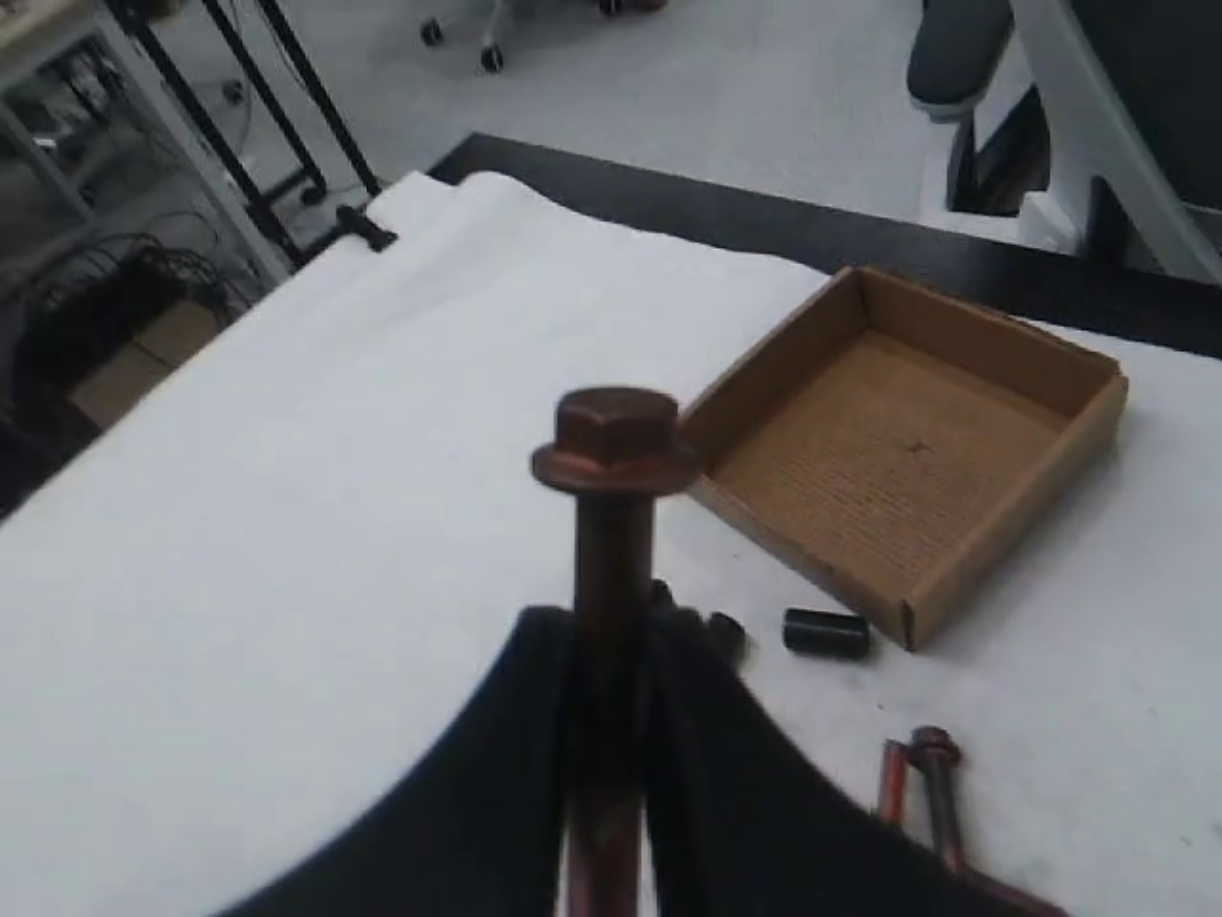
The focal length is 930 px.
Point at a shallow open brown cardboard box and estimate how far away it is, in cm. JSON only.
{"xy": [993, 543], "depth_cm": 39.4}
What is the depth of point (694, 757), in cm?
8.2
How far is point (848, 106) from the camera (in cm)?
202.8
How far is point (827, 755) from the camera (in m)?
0.38
